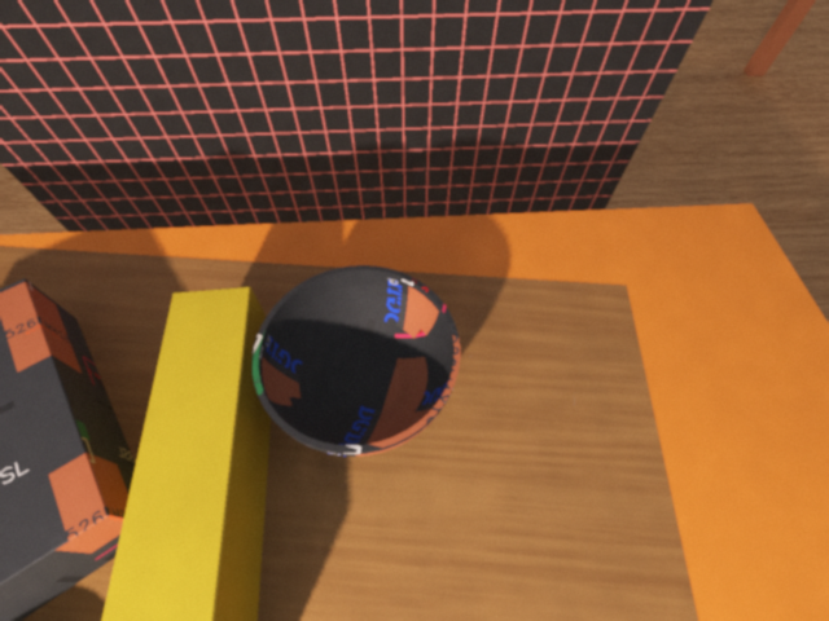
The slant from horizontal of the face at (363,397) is 0°.
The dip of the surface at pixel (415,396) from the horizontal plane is 43°.
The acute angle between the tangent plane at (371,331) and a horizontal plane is 42°.
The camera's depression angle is 58°.
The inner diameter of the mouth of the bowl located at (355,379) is 5 inches.
